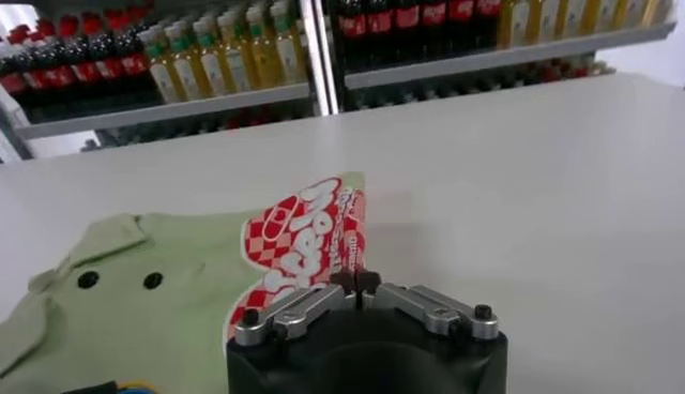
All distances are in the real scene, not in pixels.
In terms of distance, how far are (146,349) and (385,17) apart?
0.919 meters

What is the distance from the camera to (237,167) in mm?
459

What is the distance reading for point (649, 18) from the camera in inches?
36.40

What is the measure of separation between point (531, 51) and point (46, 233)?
108.5cm

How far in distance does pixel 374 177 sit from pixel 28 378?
32.6 cm

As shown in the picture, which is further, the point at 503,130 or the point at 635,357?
the point at 503,130

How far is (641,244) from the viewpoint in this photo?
26.0 centimetres

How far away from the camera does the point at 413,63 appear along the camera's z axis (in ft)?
3.153

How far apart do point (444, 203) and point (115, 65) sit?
103.6cm

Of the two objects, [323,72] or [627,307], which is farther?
[323,72]

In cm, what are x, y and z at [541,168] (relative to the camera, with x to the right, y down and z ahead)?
(19.7, -3.3, 35.8)

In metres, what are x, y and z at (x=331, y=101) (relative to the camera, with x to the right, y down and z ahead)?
(-0.040, -0.256, 0.908)

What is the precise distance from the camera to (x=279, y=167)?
442mm

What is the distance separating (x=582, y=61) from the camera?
1.127m

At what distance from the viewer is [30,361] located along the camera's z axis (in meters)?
0.255

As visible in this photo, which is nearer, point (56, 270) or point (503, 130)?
point (56, 270)

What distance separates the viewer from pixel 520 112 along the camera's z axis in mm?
471
